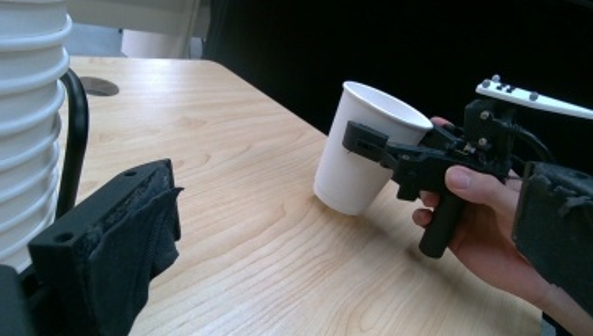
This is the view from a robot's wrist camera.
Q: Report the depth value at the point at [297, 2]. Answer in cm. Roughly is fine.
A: 133cm.
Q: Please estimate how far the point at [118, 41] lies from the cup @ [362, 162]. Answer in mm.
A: 2553mm.
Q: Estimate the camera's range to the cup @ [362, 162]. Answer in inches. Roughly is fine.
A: 12in.
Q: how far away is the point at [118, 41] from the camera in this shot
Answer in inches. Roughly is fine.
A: 94in.
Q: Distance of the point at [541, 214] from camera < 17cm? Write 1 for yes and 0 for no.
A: 1
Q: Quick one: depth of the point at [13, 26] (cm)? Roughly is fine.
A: 10cm.
